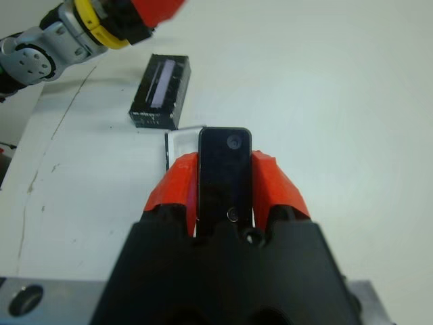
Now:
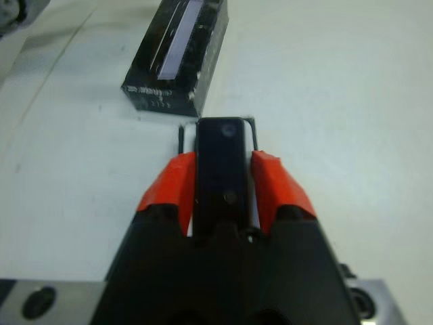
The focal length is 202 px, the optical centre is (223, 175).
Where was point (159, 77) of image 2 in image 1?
[151, 106]
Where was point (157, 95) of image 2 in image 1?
[151, 116]
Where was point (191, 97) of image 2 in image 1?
[171, 117]
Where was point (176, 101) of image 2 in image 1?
[163, 120]
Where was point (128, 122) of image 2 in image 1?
[130, 135]
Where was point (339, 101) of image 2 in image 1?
[260, 115]
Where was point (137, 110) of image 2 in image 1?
[136, 127]
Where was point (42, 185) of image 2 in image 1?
[74, 177]
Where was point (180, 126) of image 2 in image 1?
[166, 133]
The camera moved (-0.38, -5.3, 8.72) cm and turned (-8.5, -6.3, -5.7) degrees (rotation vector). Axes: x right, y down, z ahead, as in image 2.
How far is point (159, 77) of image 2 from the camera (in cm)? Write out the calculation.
In image 1: (151, 106)
Lens distortion: small
With the camera's turn undone = (151, 106) rotated by (8.5, 6.3, 5.7) degrees = (180, 67)
Parallax in x = 180 - 159 = 21 px
Pixels from centre = 180 - 223 = -43 px
Depth = (focal length · move right - pixels from centre · move ahead) / parallax = (202 · (-0.38) - (-43) · 8.72) / 21 = (-76.76 - (-374.96)) / 21 = 298.2 / 21 = 14.2 cm
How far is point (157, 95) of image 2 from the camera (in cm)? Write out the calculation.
In image 1: (151, 116)
Lens distortion: small
With the camera's turn undone = (151, 116) rotated by (8.5, 6.3, 5.7) degrees = (180, 78)
Parallax in x = 180 - 157 = 23 px
Pixels from centre = 180 - 223 = -43 px
Depth = (focal length · move right - pixels from centre · move ahead) / parallax = (202 · (-0.38) - (-43) · 8.72) / 23 = (-76.76 - (-374.96)) / 23 = 298.2 / 23 = 13.0 cm
